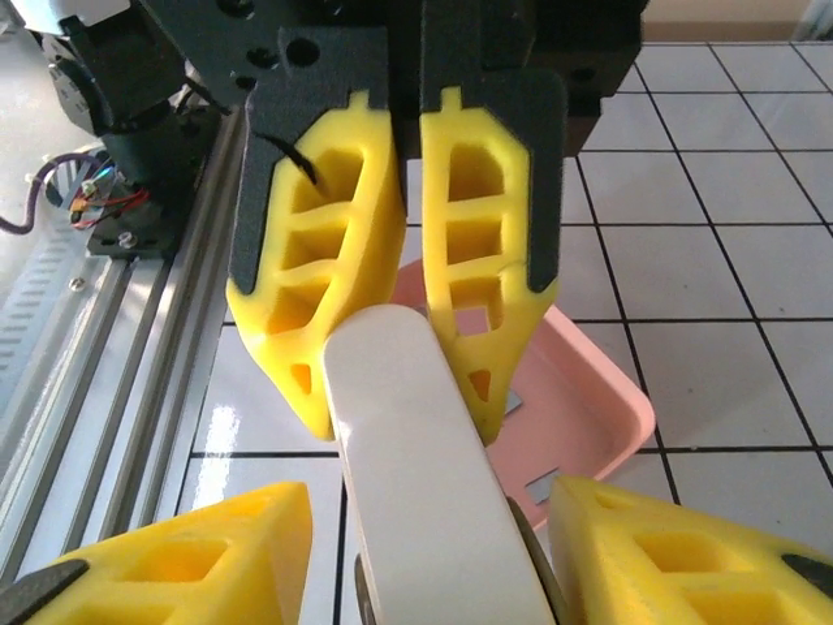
Query: Estimate depth: the pink tray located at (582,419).
Result: 335 millimetres
Query: Does the pink tray lie left or right of the jaws?
Result: right
